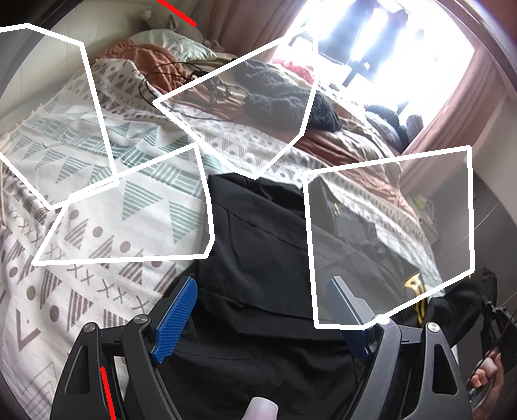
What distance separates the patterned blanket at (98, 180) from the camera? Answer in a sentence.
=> The estimated depth of the patterned blanket at (98, 180) from the camera is 217 mm.
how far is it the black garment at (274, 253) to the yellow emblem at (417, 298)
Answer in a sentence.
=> The segment joining the black garment at (274, 253) and the yellow emblem at (417, 298) has a length of 370 mm.
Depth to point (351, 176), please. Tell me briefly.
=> In camera coordinates, point (351, 176) has a depth of 677 mm.
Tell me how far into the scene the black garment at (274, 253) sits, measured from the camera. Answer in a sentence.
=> Seen from the camera, the black garment at (274, 253) lies at a depth of 278 mm.
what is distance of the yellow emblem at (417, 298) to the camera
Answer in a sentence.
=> Measured from the camera, the yellow emblem at (417, 298) is 326 mm away.
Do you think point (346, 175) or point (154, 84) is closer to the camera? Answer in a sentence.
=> Weighing point (346, 175) against point (154, 84) for camera distance, the nearer is point (154, 84).
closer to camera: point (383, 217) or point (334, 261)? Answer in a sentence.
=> Of point (383, 217) and point (334, 261), the shallower in depth is point (334, 261).
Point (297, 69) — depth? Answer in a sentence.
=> From where the picture was taken, point (297, 69) is about 1134 mm away.
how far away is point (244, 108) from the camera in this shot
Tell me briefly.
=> The camera sees point (244, 108) at a depth of 561 mm.
